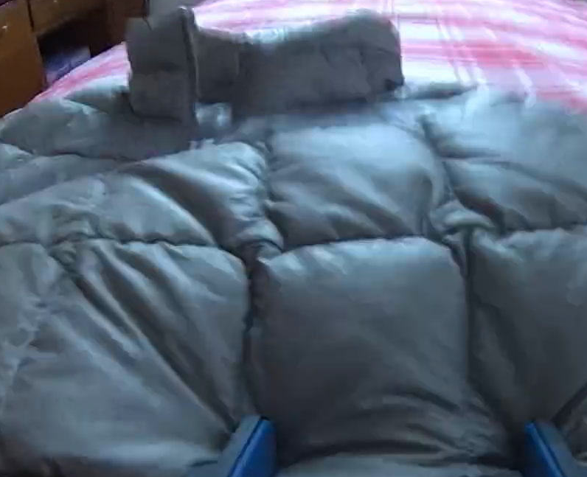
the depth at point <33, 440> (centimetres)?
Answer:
About 10.6 cm.
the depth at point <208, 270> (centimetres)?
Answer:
About 14.2 cm.
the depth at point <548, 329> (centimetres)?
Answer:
About 10.6 cm.
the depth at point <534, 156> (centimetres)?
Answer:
About 14.9 cm.
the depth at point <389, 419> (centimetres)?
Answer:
About 10.4 cm.
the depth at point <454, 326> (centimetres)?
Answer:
About 11.6 cm.
